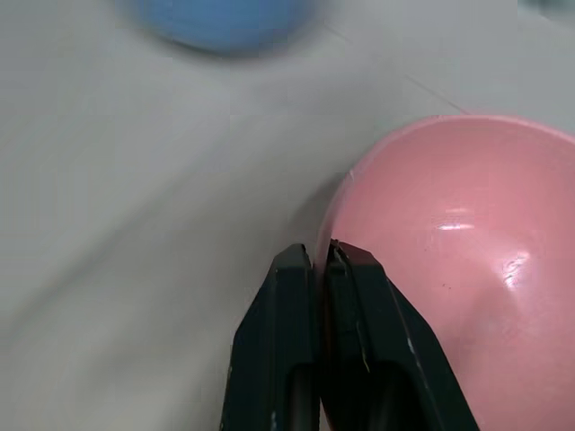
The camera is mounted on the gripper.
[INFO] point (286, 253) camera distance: 85 mm
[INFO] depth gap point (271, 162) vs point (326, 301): 106 mm
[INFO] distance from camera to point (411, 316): 66 mm
